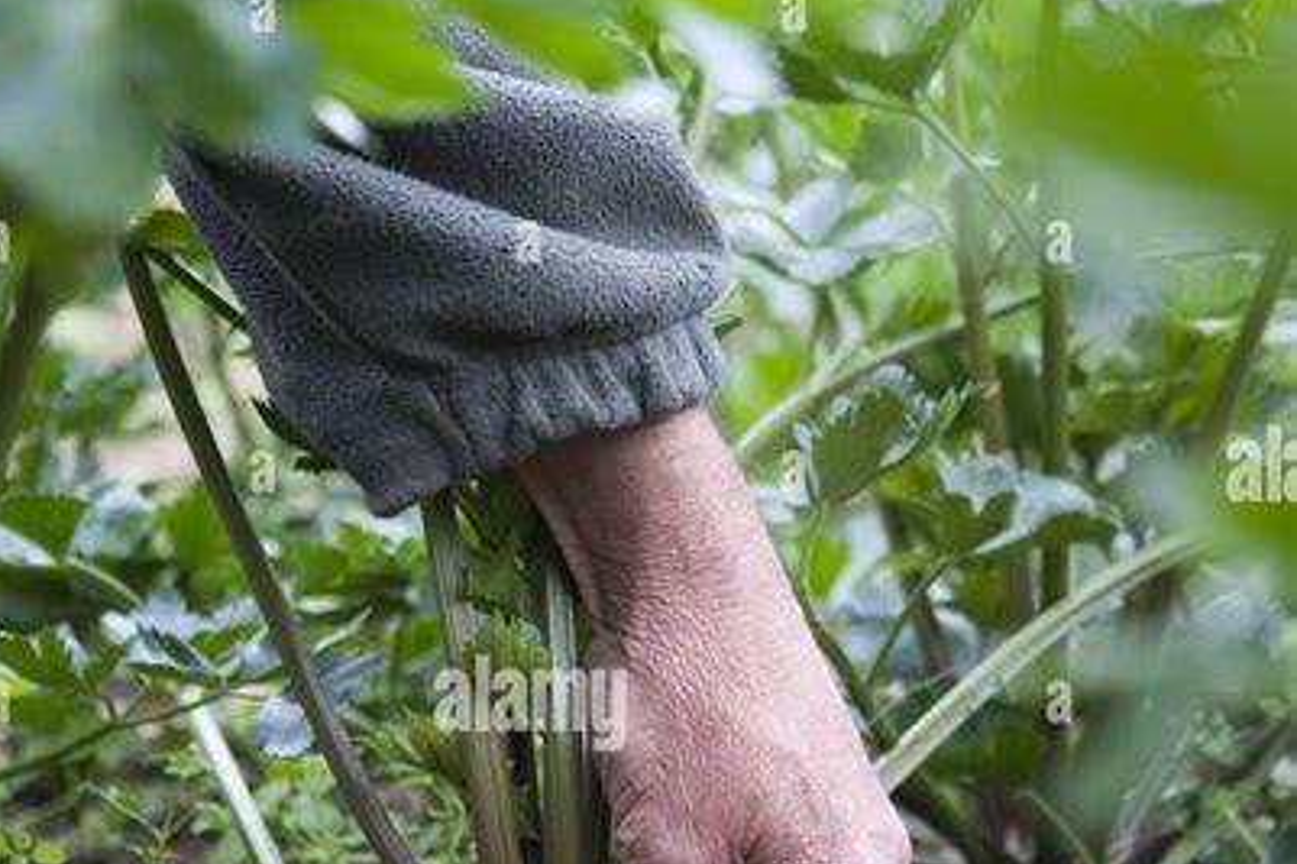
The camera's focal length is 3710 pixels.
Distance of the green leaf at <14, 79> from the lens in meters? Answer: 0.602
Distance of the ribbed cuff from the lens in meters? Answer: 0.860
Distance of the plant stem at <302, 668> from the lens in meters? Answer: 0.918
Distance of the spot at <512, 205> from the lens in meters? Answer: 0.868
